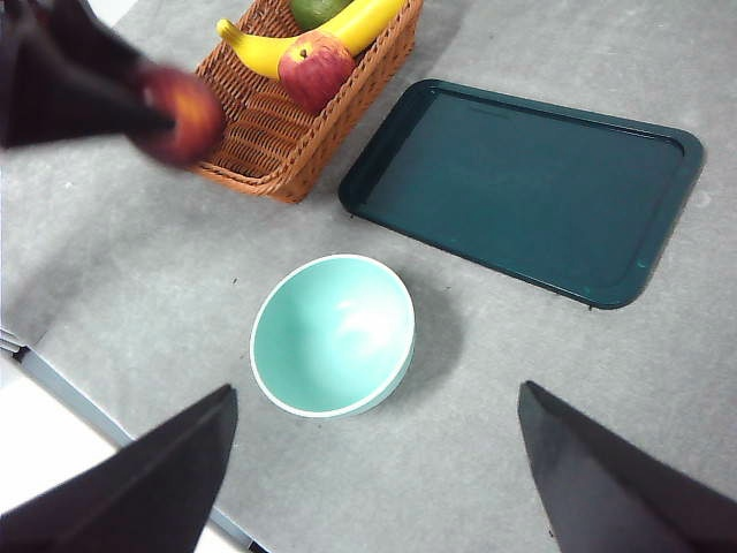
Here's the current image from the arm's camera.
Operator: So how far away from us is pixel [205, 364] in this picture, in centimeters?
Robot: 44 cm.
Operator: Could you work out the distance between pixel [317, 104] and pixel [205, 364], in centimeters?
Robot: 26 cm.
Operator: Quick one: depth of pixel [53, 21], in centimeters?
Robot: 30 cm.
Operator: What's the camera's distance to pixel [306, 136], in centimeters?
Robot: 44 cm.
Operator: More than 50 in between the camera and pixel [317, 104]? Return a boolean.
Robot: False
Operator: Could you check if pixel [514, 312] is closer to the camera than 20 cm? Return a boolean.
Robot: False
